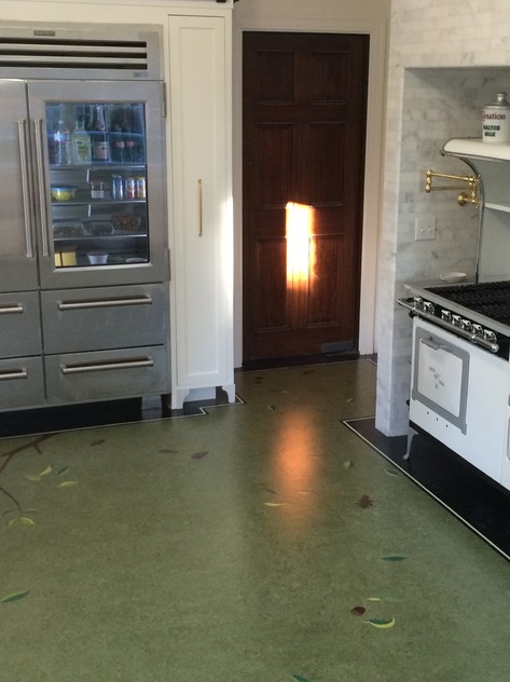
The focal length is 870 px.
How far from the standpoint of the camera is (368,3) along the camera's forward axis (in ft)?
17.7

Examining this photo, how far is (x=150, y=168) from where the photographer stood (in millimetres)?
4595

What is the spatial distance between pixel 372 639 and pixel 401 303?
6.07ft

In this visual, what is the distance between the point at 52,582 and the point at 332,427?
195 centimetres

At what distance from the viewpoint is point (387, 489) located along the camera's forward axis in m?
4.07

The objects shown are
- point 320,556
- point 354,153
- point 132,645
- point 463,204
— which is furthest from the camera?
point 354,153

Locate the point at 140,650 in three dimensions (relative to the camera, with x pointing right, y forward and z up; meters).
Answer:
(-0.38, 2.92, -1.02)

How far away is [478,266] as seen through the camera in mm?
4358

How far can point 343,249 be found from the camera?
5860 mm

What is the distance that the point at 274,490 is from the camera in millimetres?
4071

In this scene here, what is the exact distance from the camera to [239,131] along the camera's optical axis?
5384mm

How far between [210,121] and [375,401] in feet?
5.99

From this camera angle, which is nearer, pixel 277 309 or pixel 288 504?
pixel 288 504

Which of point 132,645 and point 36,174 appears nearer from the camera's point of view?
point 132,645

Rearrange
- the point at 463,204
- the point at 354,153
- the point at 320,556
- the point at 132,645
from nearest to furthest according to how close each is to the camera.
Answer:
the point at 132,645 → the point at 320,556 → the point at 463,204 → the point at 354,153

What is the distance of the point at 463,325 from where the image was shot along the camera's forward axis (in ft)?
12.5

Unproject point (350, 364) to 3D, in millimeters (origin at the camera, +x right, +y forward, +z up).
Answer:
(647, 5854, -155)

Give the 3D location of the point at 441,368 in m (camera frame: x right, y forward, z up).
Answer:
(0.87, 4.04, -0.13)

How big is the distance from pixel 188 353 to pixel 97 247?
30.9 inches

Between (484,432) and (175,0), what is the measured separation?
105 inches

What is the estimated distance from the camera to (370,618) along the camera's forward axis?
10.1 ft

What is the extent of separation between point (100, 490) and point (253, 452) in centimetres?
83
